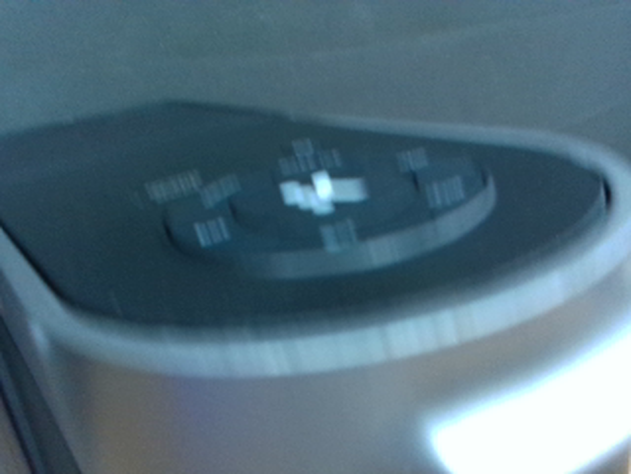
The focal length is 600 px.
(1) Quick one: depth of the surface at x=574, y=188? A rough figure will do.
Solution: I'd estimate 11 centimetres.
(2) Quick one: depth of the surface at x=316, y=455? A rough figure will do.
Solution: I'd estimate 8 centimetres.
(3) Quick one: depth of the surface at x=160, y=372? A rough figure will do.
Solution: I'd estimate 8 centimetres.
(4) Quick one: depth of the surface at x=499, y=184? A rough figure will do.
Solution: I'd estimate 12 centimetres.
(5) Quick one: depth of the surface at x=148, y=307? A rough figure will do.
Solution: I'd estimate 9 centimetres.
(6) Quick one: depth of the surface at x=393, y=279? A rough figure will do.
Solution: I'd estimate 9 centimetres.
